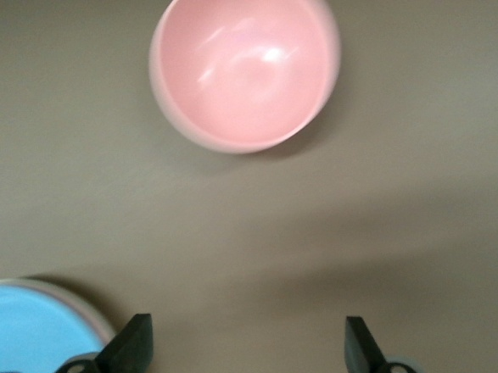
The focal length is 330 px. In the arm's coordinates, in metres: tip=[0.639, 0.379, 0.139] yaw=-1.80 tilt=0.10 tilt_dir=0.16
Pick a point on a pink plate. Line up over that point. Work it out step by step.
Pink plate: pixel (243, 69)
Spot straight below the gripper: (266, 265)
Error right in the picture ≈ -0.018 m
Error up in the picture ≈ 0.178 m
Picture right, in the arm's axes = (cos(yaw), sin(yaw)) = (cos(-1.80), sin(-1.80)) = (-0.227, -0.974)
Picture up, in the arm's axes = (-sin(yaw), cos(yaw)) = (0.974, -0.227)
Move = error right × picture right + error up × picture up = -0.018 × (-0.227, -0.974) + 0.178 × (0.974, -0.227) = (0.177, -0.023) m
Target = tip + move = (0.639, 0.379) + (0.177, -0.023) = (0.816, 0.356) m
Length of the move = √(0.177² + (-0.023)²) = 0.178 m
Lined up to begin with (within 0.02 m)? 0.178 ≥ 0.02, so no
